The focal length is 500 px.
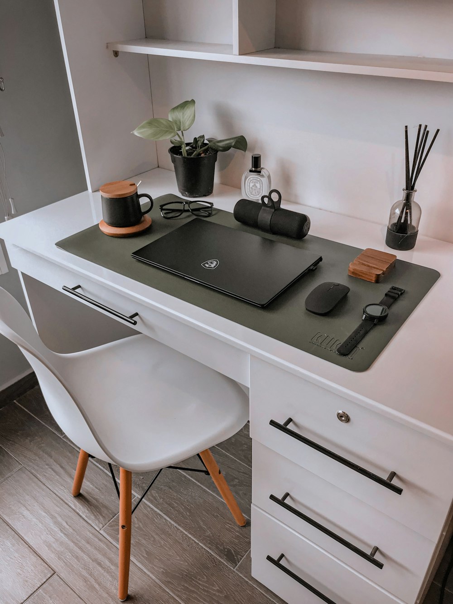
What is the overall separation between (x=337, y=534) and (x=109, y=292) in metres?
0.75

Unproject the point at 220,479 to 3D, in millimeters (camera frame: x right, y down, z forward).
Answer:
(-17, 503, 1405)

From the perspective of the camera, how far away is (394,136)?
4.03 ft

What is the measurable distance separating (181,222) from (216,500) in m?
0.89

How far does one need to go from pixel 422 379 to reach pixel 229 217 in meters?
0.75

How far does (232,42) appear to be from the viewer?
1.36m

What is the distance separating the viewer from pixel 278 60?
1.14 m

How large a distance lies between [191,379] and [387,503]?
1.99 ft

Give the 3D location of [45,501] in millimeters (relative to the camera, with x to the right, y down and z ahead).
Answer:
(-583, 645, 1606)

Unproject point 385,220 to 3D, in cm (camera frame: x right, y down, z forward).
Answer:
(43, -22, 135)

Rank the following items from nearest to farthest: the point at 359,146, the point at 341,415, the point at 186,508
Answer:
the point at 341,415, the point at 359,146, the point at 186,508

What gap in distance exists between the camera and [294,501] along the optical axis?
1088 mm

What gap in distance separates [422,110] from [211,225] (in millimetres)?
583

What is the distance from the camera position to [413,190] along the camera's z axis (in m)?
1.17

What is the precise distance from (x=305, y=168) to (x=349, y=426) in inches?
32.2

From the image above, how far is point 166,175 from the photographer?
1.72m

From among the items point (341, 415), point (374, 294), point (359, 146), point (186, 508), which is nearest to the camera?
point (341, 415)

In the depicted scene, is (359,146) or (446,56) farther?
(359,146)

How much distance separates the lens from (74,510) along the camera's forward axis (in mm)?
1579

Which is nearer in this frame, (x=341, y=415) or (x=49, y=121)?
(x=341, y=415)

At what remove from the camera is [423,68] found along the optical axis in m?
1.00

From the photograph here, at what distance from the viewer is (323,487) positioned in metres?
1.00
